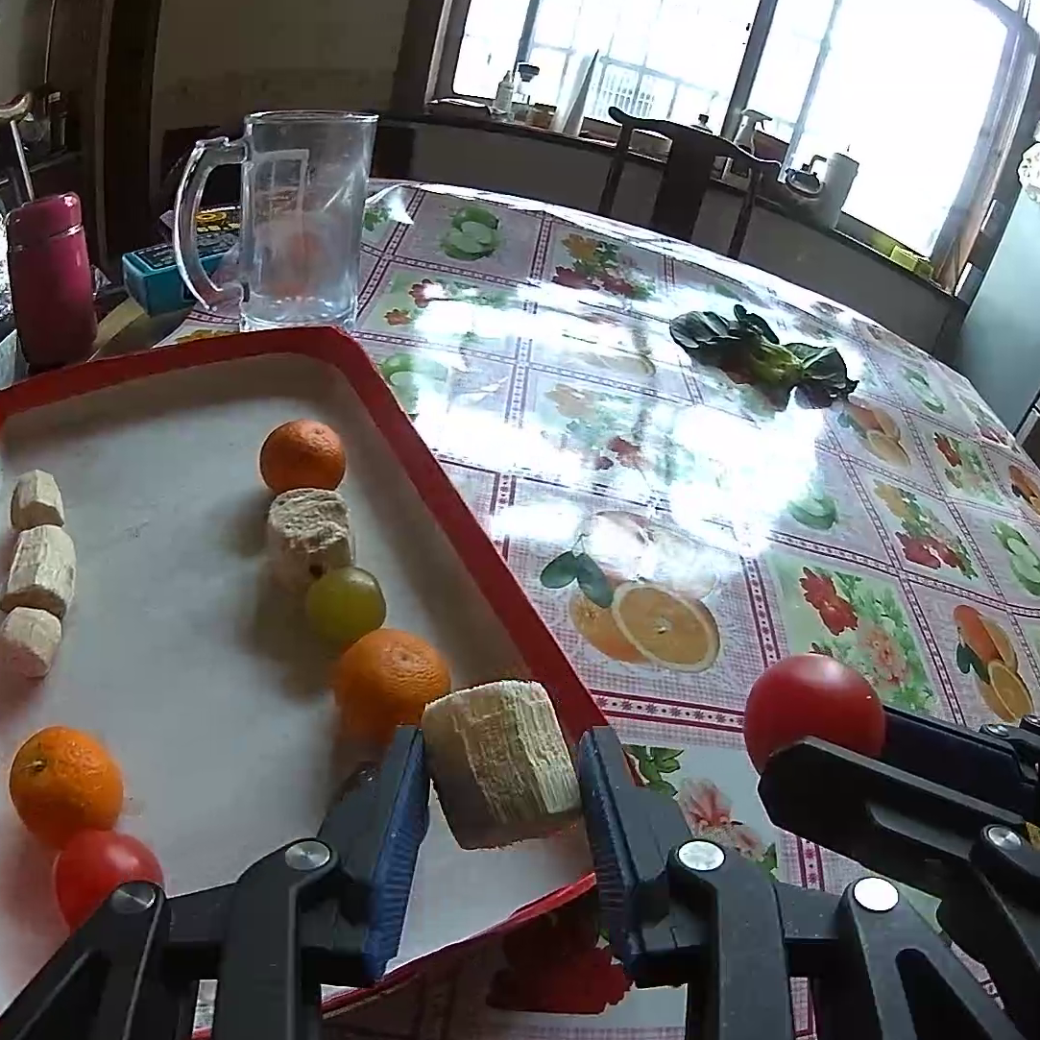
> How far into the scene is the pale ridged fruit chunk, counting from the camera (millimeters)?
Depth: 106 millimetres.
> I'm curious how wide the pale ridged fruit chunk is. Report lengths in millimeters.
Something like 27 millimetres.
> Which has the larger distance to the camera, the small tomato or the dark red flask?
The dark red flask lies farther out.
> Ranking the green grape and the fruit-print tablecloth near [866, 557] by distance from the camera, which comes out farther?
Looks like the fruit-print tablecloth.
